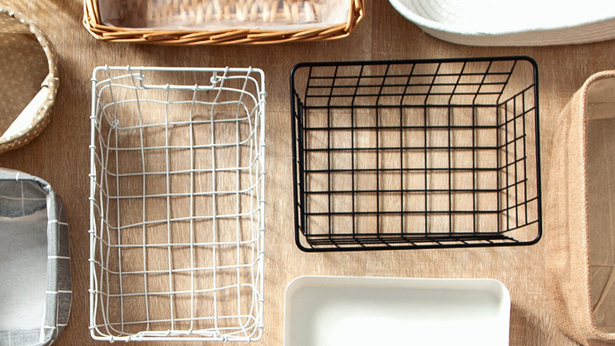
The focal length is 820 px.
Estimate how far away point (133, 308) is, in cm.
92.1
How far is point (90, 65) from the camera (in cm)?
93.4
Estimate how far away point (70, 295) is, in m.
0.90
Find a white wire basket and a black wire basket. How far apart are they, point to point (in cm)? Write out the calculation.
White wire basket: at (177, 205), depth ~ 93.0 cm
Black wire basket: at (415, 153), depth ~ 93.0 cm
Offset in the image plane ~ 27.6 cm
Depth offset = 93.0 - 93.0 = 0.0 cm
Straight-line distance = sqrt(offset in the image plane**2 + depth offset**2) = sqrt(27.6**2 + 0.0**2) = 27.6 cm
